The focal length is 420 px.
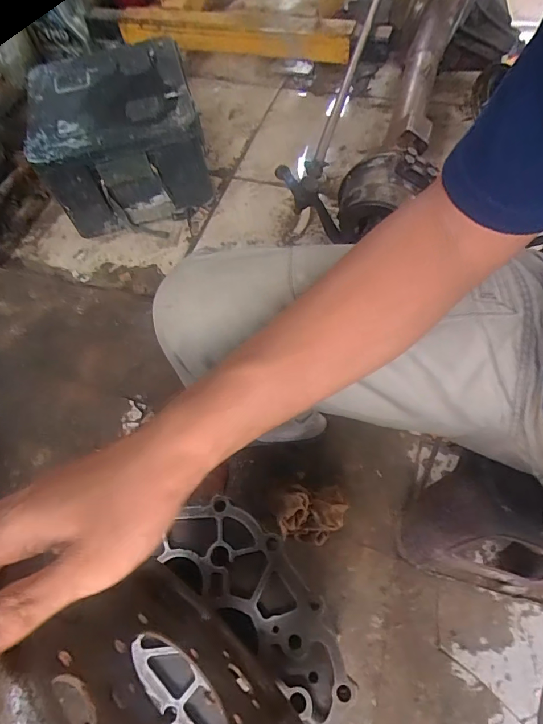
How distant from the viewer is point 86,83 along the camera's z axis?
90.7cm

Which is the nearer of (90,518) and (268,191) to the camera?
(90,518)

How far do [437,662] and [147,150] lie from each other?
1.04 metres

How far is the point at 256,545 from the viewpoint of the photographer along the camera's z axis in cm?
45.4

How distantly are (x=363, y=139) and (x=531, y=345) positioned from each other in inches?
39.20

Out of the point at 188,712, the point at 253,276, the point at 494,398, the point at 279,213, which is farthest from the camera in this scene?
the point at 279,213

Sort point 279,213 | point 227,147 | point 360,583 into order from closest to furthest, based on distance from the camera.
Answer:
1. point 360,583
2. point 279,213
3. point 227,147

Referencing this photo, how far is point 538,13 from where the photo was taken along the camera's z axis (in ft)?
4.29

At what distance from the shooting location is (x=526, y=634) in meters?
0.61

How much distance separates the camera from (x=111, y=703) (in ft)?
0.69

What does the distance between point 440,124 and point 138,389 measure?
1.05m

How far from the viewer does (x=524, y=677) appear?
0.58 metres

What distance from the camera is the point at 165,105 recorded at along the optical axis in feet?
2.85

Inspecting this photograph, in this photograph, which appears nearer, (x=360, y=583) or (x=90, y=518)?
(x=90, y=518)

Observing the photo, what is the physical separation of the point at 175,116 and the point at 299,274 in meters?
0.74

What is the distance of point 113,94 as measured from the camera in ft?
2.93

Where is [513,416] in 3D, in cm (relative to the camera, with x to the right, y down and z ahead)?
(21.5, 4.8, 36.8)

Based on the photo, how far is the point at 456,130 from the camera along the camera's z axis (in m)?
1.15

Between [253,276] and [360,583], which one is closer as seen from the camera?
[253,276]

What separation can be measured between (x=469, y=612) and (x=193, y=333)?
0.62 m

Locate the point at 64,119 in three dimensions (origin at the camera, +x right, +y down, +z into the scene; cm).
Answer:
(-42.8, -50.0, 85.6)

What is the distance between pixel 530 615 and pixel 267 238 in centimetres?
87.3

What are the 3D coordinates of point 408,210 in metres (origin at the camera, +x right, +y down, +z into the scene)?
(0.090, -0.099, 0.271)
